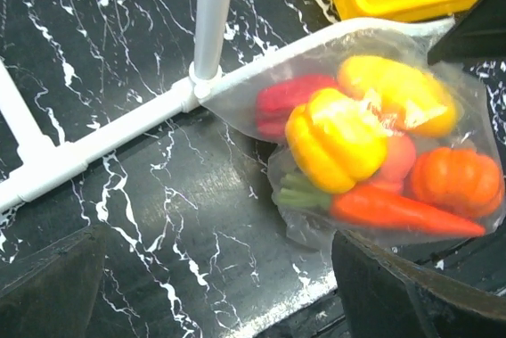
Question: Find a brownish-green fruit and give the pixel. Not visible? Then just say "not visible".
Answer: not visible

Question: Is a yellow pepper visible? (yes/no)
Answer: Yes

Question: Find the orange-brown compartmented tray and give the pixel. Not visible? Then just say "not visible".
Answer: not visible

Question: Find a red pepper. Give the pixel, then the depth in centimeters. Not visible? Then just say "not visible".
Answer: (289, 103), 36 centimetres

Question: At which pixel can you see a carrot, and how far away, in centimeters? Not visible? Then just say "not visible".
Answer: (395, 211), 35 centimetres

